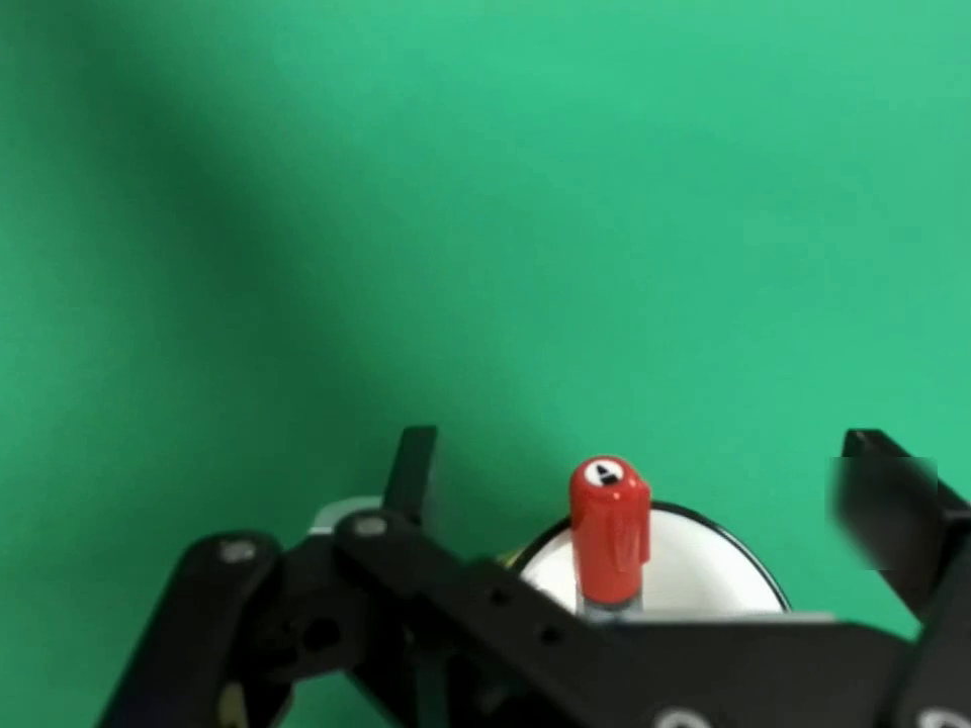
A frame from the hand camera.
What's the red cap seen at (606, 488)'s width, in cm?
A gripper closing on the red cap seen at (606, 488) needs an opening of about 2 cm.
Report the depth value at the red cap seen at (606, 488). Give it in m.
From the viewpoint of this photo, the red cap seen at (606, 488) is 0.17 m away.
